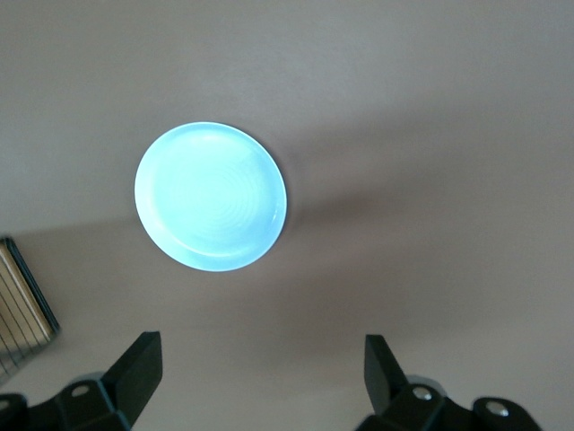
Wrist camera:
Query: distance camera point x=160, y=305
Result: ~49.0cm
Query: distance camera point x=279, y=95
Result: ~39.5cm
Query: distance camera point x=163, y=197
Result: ~43.7cm
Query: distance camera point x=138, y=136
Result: ~41.9cm
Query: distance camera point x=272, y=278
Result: ~46.7cm
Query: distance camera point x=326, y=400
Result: ~52.3cm
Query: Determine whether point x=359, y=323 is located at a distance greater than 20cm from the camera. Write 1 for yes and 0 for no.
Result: 1
